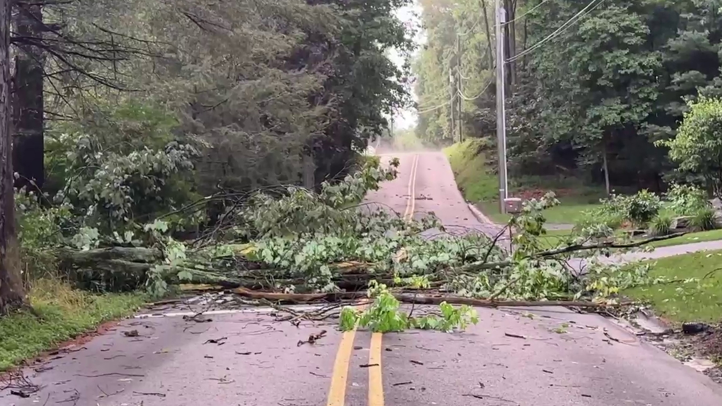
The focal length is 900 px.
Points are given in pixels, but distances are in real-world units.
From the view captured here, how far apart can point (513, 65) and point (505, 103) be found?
4.77 m

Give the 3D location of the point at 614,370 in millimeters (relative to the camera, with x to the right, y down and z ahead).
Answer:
(2452, 1616, 8668)

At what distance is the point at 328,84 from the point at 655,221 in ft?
54.2

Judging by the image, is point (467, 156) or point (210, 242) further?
point (467, 156)

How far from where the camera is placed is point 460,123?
74.9m

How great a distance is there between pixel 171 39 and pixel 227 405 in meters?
13.1

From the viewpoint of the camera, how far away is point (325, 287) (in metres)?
13.3

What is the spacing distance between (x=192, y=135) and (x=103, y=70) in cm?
528

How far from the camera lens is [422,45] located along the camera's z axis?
56900 mm

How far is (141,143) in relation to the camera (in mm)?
17631

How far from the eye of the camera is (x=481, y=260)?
576 inches

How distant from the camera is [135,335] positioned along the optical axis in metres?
10.6

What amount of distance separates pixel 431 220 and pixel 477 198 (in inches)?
1135

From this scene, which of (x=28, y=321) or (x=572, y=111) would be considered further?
(x=572, y=111)

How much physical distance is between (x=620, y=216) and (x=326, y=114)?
11442 mm

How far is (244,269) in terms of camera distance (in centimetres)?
1418

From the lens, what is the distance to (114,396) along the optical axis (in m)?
7.33

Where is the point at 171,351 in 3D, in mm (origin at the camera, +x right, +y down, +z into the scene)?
(-1979, 1546, 9500)

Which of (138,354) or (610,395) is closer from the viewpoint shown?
(610,395)

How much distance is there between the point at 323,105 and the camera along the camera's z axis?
31.0 meters

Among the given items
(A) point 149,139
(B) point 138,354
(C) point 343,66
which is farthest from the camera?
(C) point 343,66

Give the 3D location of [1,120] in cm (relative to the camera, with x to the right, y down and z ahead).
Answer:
(-418, -97, 1052)

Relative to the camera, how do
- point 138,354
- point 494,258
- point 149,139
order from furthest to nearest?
point 149,139
point 494,258
point 138,354
